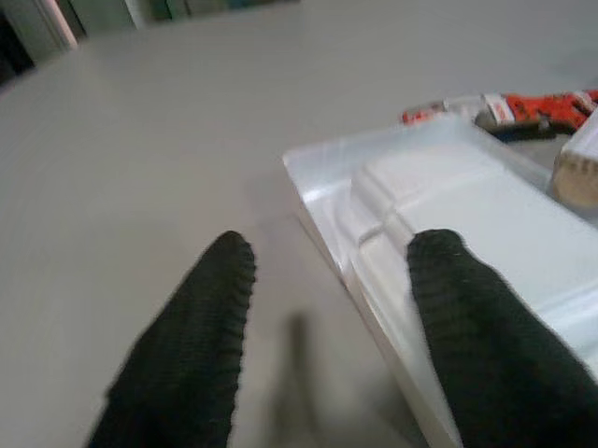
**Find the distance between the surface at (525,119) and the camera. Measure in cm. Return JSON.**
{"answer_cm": 23.2}

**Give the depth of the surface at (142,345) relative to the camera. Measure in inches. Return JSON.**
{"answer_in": 2.5}

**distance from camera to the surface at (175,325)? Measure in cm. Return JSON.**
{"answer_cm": 6.6}

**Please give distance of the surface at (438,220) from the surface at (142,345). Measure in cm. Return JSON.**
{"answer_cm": 11.6}

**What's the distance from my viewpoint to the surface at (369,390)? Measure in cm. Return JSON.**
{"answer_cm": 13.8}

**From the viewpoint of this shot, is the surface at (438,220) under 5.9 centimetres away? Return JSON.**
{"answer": false}

